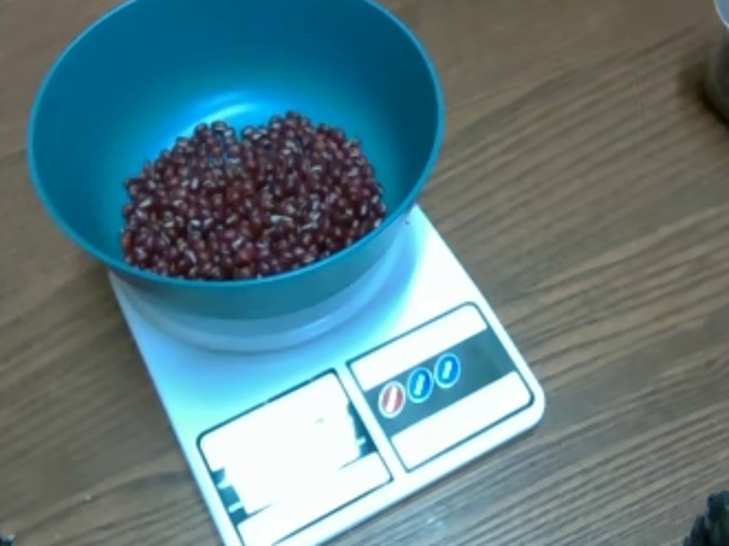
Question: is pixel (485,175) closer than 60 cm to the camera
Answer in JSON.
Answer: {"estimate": true}

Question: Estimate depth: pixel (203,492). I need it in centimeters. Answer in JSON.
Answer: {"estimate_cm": 29.4}

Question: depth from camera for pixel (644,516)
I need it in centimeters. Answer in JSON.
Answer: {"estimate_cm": 30.7}

